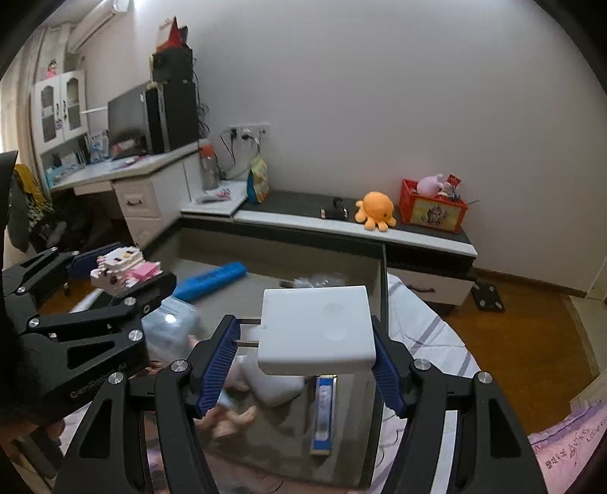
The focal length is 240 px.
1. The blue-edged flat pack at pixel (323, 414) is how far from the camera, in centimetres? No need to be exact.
About 14 cm
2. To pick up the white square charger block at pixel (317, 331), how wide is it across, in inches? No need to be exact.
About 2 in
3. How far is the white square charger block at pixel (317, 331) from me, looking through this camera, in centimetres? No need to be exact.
About 9 cm
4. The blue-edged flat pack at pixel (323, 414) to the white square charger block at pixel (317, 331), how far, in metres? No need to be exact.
About 0.09 m
